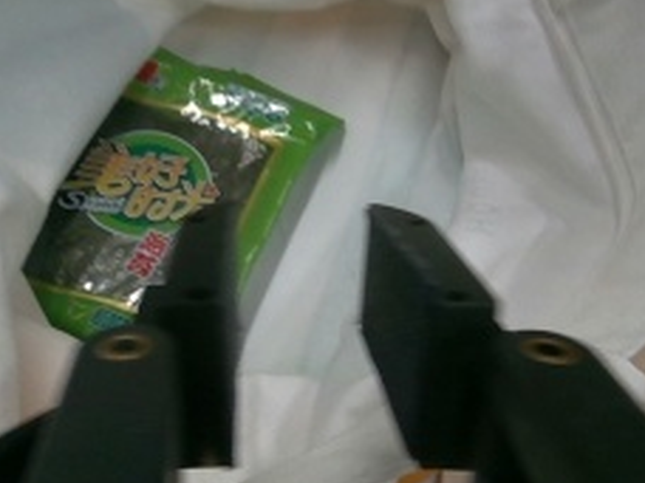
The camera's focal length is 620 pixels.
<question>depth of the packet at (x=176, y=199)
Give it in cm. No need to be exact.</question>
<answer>24</answer>
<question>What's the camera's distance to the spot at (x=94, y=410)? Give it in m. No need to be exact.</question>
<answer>0.06</answer>
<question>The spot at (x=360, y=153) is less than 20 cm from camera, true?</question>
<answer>no</answer>
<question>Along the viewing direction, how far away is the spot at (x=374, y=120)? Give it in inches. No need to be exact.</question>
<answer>12</answer>
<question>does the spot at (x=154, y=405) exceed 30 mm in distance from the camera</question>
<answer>yes</answer>
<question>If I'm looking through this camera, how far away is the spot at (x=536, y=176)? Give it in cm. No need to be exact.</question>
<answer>23</answer>
